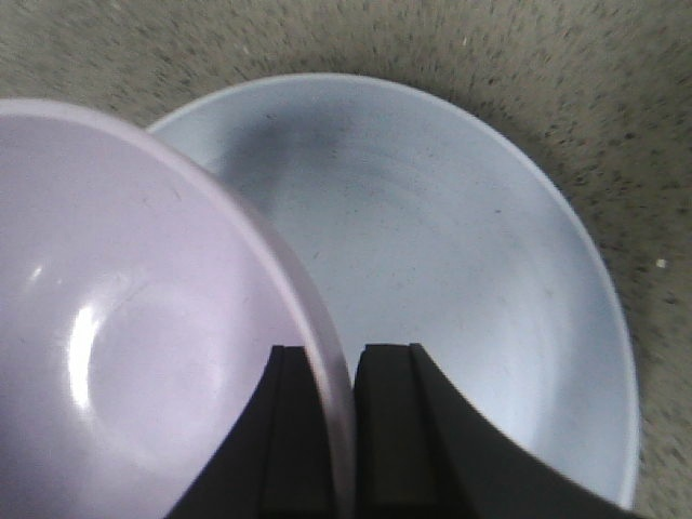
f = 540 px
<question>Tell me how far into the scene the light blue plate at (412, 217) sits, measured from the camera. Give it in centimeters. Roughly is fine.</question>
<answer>20 cm.</answer>
